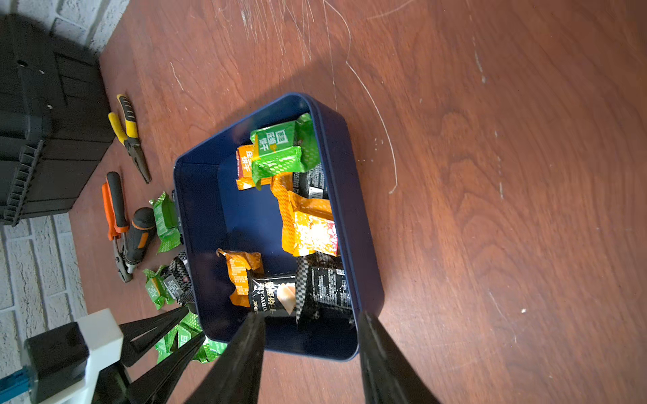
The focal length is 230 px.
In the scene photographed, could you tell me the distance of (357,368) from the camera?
0.710ft

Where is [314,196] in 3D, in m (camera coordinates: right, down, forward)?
(0.000, -0.003, 0.206)

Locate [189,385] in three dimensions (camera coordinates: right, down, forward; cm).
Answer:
(-20.4, 28.4, 37.0)

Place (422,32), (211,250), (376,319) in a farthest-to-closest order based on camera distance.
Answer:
(211,250)
(422,32)
(376,319)

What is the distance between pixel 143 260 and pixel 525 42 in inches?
22.49

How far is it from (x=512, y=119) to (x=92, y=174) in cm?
75.0

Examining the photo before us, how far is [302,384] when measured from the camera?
253mm

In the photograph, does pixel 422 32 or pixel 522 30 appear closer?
pixel 522 30

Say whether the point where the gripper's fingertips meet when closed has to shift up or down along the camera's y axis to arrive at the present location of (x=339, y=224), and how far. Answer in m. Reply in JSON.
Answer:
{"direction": "up", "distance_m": 0.035}

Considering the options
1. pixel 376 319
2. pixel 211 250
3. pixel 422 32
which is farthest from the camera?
pixel 211 250

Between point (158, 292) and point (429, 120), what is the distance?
1.428ft

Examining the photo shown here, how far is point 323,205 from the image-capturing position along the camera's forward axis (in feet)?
0.64

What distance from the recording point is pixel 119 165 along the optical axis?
1.473ft

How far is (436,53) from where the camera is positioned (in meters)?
0.17

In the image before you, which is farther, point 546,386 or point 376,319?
point 546,386

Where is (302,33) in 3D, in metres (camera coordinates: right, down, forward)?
(-0.012, -0.151, 0.220)

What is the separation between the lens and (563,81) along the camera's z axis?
135 mm

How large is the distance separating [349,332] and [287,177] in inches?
5.47

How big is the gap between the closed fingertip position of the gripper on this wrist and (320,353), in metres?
0.10

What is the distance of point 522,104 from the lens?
14.5 cm

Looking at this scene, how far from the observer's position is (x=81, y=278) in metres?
0.64

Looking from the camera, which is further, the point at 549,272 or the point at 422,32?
the point at 422,32

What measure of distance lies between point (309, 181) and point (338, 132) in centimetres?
5.0

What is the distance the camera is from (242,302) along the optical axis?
0.862 feet

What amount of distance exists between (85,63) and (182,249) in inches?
16.56

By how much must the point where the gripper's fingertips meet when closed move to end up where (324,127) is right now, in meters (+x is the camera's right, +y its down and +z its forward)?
(0.006, -0.098, 0.066)

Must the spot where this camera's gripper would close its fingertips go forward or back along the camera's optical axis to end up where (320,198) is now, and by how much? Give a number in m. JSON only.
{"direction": "forward", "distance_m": 0.106}
